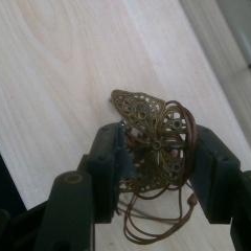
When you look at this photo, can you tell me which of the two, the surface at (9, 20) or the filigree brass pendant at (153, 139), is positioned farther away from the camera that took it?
The surface at (9, 20)
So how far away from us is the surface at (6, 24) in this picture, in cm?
14.3 centimetres
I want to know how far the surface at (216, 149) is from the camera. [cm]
7.7 centimetres
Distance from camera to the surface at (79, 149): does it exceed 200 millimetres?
No
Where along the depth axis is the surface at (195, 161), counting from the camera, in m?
0.090 metres
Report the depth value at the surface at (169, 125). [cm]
9.7 centimetres
